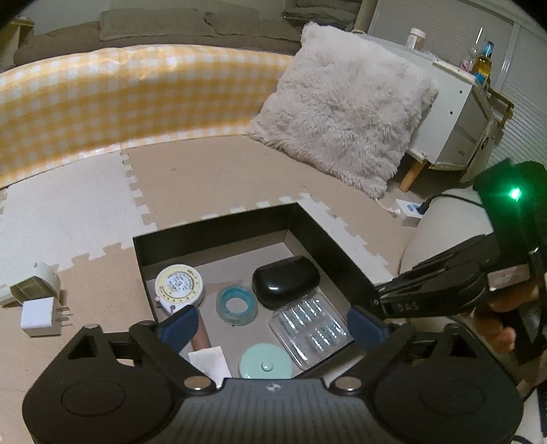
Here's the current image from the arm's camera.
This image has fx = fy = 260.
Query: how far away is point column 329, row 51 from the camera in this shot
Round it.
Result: Roughly 44 cm
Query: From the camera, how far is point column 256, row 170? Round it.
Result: Roughly 50 cm
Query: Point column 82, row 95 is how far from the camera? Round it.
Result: Roughly 30 cm
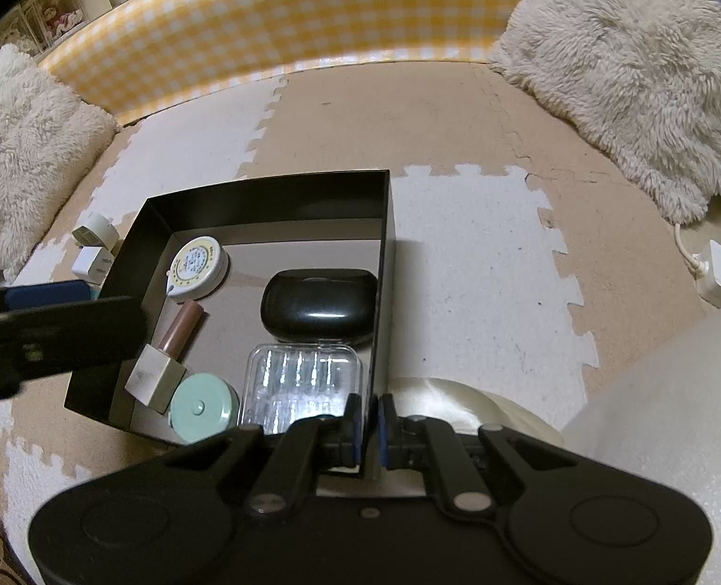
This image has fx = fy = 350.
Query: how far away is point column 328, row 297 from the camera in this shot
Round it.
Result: Roughly 22 cm
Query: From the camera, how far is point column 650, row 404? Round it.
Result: Roughly 12 cm
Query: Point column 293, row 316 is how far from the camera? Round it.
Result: Roughly 22 cm
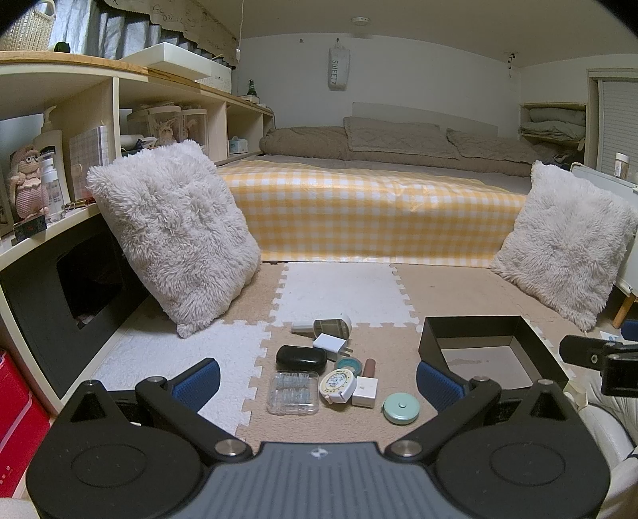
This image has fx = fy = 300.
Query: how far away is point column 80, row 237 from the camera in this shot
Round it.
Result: Roughly 40 cm
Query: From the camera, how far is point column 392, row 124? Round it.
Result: Roughly 177 cm
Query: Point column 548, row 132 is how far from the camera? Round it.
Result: Roughly 142 cm
